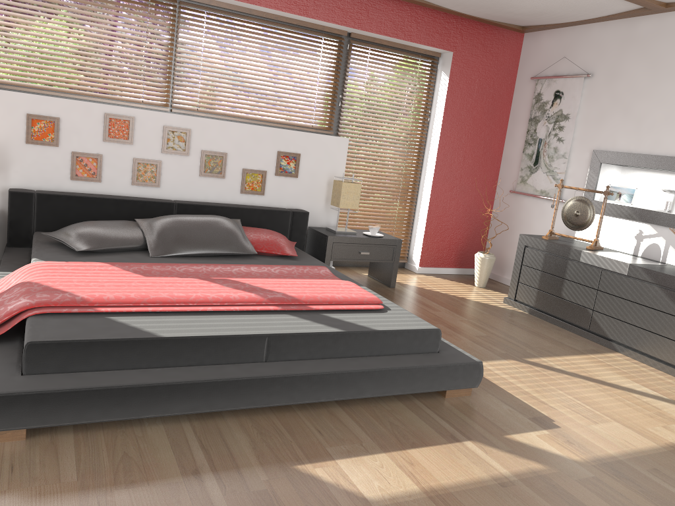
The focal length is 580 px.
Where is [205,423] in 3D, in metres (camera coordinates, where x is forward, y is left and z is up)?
(2.30, 0.52, -0.67)

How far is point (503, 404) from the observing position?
9.42 feet

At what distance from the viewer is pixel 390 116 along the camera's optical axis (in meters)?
5.46

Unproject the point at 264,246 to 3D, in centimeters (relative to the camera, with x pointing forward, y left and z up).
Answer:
(407, 51, 4)

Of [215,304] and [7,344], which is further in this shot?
[215,304]

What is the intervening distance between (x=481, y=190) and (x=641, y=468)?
3.79 metres

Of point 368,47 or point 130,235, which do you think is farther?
point 368,47

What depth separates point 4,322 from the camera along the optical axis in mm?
2404

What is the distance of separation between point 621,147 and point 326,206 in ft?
8.00

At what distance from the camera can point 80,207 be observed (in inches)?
158

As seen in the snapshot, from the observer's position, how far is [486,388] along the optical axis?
3.05m

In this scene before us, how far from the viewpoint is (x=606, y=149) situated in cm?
482

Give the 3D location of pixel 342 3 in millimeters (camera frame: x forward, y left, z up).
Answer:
(4807, -41, 2052)

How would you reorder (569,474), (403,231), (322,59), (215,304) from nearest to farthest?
(569,474) → (215,304) → (322,59) → (403,231)

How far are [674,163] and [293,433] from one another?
3.55m

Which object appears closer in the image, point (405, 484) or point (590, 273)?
point (405, 484)

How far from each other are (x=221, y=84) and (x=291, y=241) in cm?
145

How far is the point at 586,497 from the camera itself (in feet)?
7.02

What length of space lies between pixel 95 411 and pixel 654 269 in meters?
3.46

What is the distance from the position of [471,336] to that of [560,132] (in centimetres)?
236

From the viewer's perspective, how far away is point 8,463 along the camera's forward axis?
189 centimetres

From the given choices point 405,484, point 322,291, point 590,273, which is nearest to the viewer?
point 405,484

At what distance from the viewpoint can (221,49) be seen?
4637 millimetres
